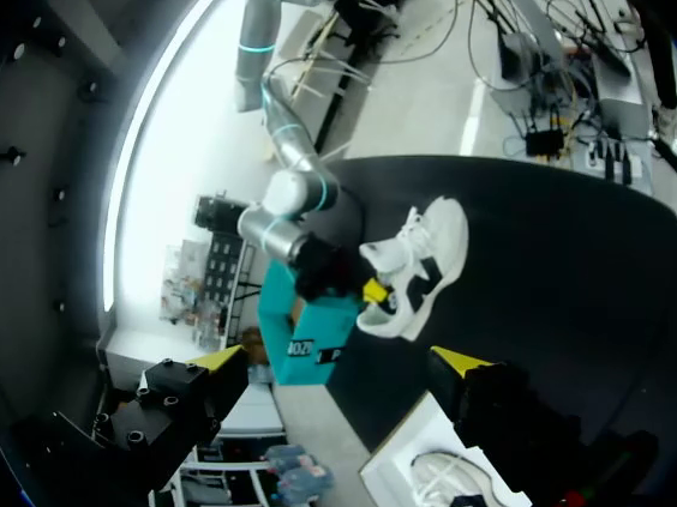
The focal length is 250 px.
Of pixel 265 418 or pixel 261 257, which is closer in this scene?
pixel 265 418

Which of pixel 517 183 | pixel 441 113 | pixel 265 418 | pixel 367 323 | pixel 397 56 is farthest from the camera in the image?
pixel 265 418

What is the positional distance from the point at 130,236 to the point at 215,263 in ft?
4.372

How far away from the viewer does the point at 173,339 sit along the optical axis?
3088 millimetres

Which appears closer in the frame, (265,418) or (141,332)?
(265,418)

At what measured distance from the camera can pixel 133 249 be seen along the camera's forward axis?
8.359 ft

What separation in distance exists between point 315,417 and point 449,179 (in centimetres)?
244.1

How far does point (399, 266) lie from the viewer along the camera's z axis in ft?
1.369

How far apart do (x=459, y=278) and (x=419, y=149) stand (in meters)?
1.602

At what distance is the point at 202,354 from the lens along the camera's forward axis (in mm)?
3129

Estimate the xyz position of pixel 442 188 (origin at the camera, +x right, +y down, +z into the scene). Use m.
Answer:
(0.217, -0.137, 0.489)

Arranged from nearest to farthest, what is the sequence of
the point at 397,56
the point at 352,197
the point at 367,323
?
the point at 367,323 → the point at 352,197 → the point at 397,56

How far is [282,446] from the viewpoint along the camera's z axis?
2046mm

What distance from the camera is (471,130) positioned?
1325 mm

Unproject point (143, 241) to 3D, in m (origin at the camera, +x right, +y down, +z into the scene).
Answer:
(-2.528, -0.165, 2.577)

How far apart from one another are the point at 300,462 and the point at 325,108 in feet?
13.909

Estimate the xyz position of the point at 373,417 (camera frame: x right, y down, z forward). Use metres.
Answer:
(0.083, 0.388, 0.504)

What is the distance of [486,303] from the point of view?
358mm

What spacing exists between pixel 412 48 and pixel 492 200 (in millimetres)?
2681

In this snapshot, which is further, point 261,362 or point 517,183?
point 261,362

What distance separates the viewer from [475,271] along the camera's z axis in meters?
0.389

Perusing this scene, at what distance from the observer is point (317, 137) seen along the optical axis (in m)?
3.208

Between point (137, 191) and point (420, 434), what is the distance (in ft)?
11.529
